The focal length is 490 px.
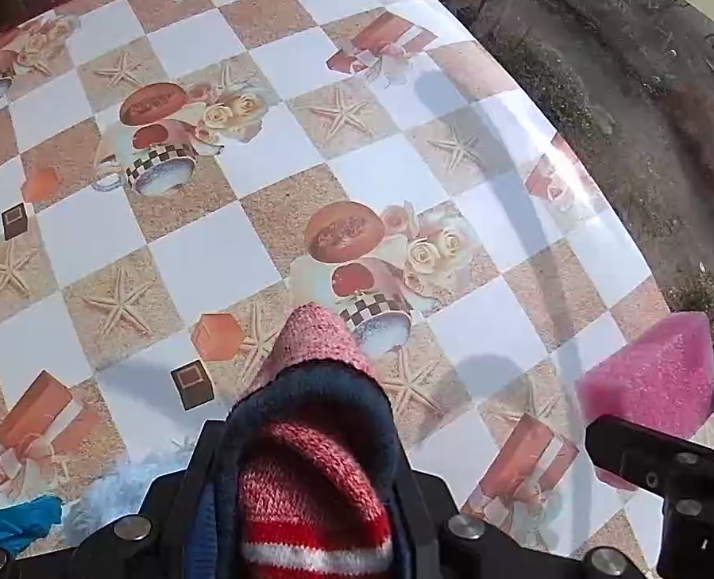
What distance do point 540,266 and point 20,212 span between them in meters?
0.375

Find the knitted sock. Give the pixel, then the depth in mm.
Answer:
[310,486], 87 mm

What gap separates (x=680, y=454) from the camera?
115 millimetres

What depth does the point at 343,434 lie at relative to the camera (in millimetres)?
92

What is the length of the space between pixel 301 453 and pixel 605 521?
0.302 m

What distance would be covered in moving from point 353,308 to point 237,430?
21.5cm

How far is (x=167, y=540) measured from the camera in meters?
0.071

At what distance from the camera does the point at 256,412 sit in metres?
0.090

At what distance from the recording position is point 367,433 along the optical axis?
9.2 centimetres

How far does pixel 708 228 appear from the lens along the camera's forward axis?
3.969 ft

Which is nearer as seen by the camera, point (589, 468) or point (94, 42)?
point (589, 468)

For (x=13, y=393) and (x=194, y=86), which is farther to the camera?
(x=194, y=86)

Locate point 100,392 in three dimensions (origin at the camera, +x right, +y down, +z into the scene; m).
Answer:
(-0.154, 0.062, 0.260)

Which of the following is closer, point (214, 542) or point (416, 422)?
point (214, 542)

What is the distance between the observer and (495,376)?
0.999 ft

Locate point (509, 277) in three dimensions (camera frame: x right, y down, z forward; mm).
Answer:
(106, -9, 328)

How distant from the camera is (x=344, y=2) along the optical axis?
38.7 centimetres

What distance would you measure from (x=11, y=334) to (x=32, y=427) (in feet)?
0.211
